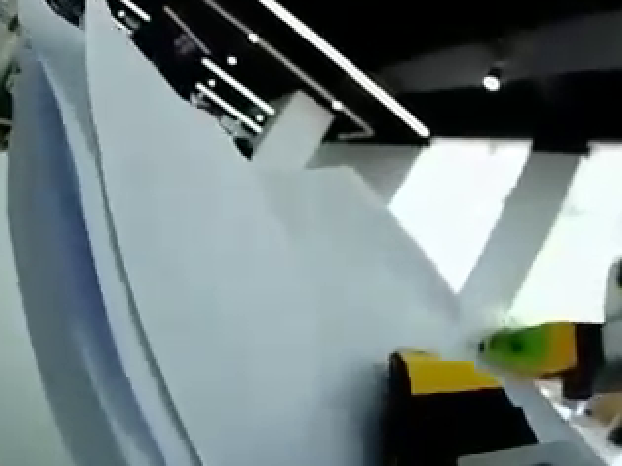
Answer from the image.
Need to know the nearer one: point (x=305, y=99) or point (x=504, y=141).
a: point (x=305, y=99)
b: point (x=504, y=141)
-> b
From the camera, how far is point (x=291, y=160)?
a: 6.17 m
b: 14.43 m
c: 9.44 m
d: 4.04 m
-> a
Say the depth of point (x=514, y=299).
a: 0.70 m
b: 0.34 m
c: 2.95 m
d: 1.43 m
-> c
